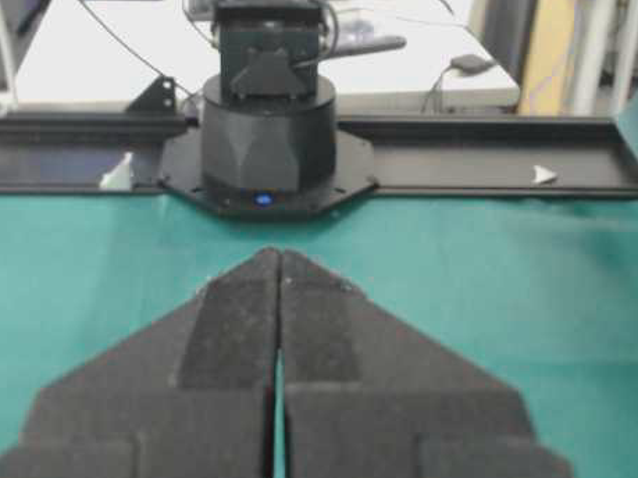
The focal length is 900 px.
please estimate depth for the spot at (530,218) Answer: Maybe 0.804 m.
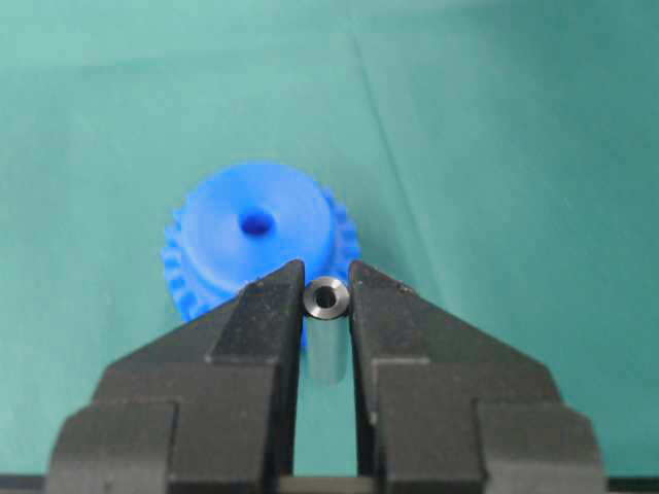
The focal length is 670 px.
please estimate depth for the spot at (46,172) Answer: Maybe 0.326 m.
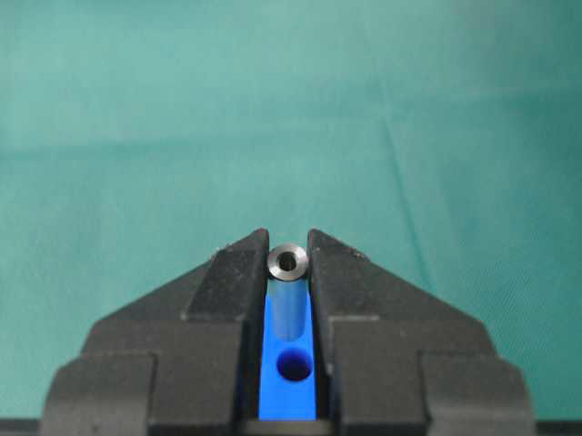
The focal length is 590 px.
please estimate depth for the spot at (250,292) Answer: Maybe 0.112 m.
